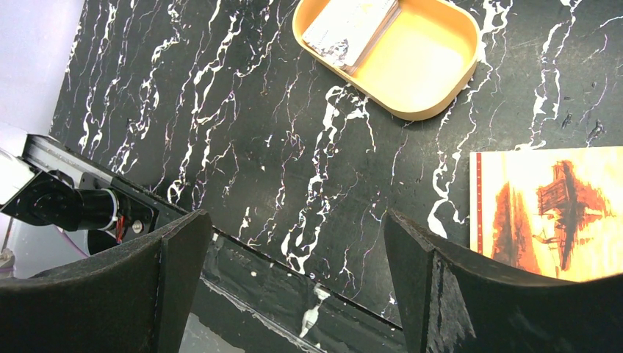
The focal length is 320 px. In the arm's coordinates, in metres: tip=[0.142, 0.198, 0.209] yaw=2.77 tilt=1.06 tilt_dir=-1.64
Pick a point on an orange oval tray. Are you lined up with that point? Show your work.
Orange oval tray: pixel (441, 103)
Where the gripper would land, going straight down: (391, 216)
Offset right in the picture ≈ 0.055 m
Offset up in the picture ≈ 0.099 m
Picture right, in the arm's axes = (cos(yaw), sin(yaw)) = (cos(2.77), sin(2.77)) = (-0.932, 0.363)
Picture up, in the arm's axes = (-sin(yaw), cos(yaw)) = (-0.363, -0.932)
Move = offset right * picture right + offset up * picture up = 0.055 * (-0.932, 0.363) + 0.099 * (-0.363, -0.932) = (-0.087, -0.072) m
Target = tip + move = (0.142, 0.198) + (-0.087, -0.072) = (0.055, 0.126) m
Distance to move = sqrt((-0.087)^2 + (-0.072)^2) = 0.113 m
Lined up (within 0.02 m)? 0.113 >= 0.02, so no
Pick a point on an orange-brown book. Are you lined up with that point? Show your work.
Orange-brown book: pixel (544, 213)
Where the gripper would land, going straight down: (391, 216)
Offset right in the picture ≈ 0.127 m
Offset up in the picture ≈ 0.002 m
Picture right, in the arm's axes = (cos(yaw), sin(yaw)) = (cos(2.77), sin(2.77)) = (-0.932, 0.363)
Picture up, in the arm's axes = (-sin(yaw), cos(yaw)) = (-0.363, -0.932)
Move = offset right * picture right + offset up * picture up = 0.127 * (-0.932, 0.363) + 0.002 * (-0.363, -0.932) = (-0.119, 0.044) m
Target = tip + move = (0.142, 0.198) + (-0.119, 0.044) = (0.023, 0.242) m
Distance to move = sqrt((-0.119)^2 + 0.044^2) = 0.127 m
Lined up (within 0.02 m)? 0.127 >= 0.02, so no
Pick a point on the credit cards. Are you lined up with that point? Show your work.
Credit cards: pixel (353, 29)
Where the gripper would land, going straight down: (391, 216)
Offset right in the picture ≈ -0.025 m
Offset up in the picture ≈ 0.190 m
Picture right, in the arm's axes = (cos(yaw), sin(yaw)) = (cos(2.77), sin(2.77)) = (-0.932, 0.363)
Picture up, in the arm's axes = (-sin(yaw), cos(yaw)) = (-0.363, -0.932)
Move = offset right * picture right + offset up * picture up = -0.025 * (-0.932, 0.363) + 0.190 * (-0.363, -0.932) = (-0.046, -0.186) m
Target = tip + move = (0.142, 0.198) + (-0.046, -0.186) = (0.096, 0.012) m
Distance to move = sqrt((-0.046)^2 + (-0.186)^2) = 0.192 m
Lined up (within 0.02 m)? 0.192 >= 0.02, so no
